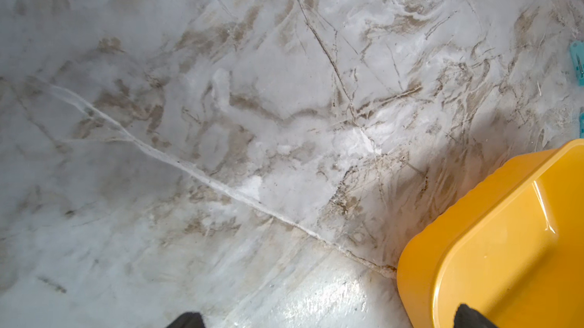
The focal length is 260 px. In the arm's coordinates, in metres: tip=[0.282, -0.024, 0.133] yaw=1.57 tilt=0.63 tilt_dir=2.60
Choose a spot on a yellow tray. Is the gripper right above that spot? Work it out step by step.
Yellow tray: at (524, 251)
Spot straight below the gripper: (278, 252)
Error right in the image ≈ 0.290 m
Error up in the image ≈ -0.022 m
Image right, in the arm's axes = (cos(yaw), sin(yaw)) = (cos(1.57), sin(1.57)) = (0.001, 1.000)
Image up, in the arm's axes = (-sin(yaw), cos(yaw)) = (-1.000, 0.001)
Move = error right × image right + error up × image up = 0.290 × (0.001, 1.000) + (-0.022) × (-1.000, 0.001) = (0.022, 0.290) m
Goal = tip + move = (0.282, -0.024) + (0.022, 0.290) = (0.304, 0.266) m
Length of the move = √(0.022² + 0.290²) = 0.291 m
Lined up (within 0.02 m)? 0.291 ≥ 0.02, so no
